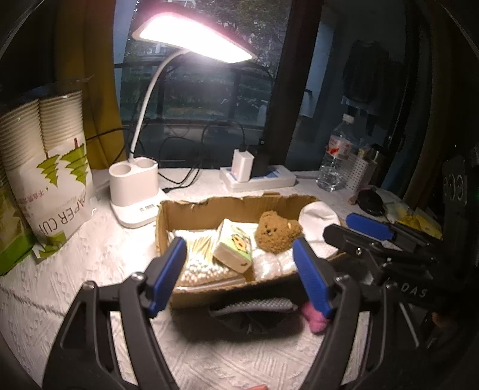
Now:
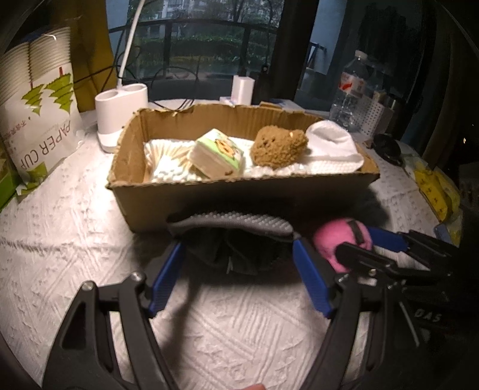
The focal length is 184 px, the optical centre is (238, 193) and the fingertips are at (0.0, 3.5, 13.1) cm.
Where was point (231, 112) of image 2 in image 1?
[239, 203]
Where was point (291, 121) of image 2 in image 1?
[288, 203]
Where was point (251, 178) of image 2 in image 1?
[267, 278]
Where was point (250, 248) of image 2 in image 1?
[263, 318]
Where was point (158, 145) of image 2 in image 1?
[182, 236]
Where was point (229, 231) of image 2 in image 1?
[250, 309]
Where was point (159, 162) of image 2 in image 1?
[188, 256]
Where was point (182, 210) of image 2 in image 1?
[219, 300]
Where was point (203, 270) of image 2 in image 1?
[230, 333]
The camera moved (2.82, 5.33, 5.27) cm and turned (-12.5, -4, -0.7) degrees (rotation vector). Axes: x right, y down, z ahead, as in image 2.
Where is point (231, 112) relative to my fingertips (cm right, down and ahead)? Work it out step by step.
Same point in image 1: (239, 203)
Lens distortion: too large to triangulate
Depth: about 20.4 cm
Right of the camera: about -0.8 cm
Down from the camera: about -9.6 cm
From the fingertips = (right, down, depth) - fingertips = (-0.8, -9.6, 20.4) - (0.0, 3.5, 13.1) = (-0.8, -13.1, 7.3) cm
Is that point where the fingertips would close? no
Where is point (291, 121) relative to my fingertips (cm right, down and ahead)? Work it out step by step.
Same point in image 1: (288, 203)
Lens distortion: too large to triangulate
Depth: about 23.2 cm
Right of the camera: about 7.4 cm
Down from the camera: about -9.8 cm
From the fingertips = (right, down, depth) - fingertips = (7.4, -9.8, 23.2) - (0.0, 3.5, 13.1) = (7.4, -13.3, 10.1) cm
Is that point where the fingertips would close? no
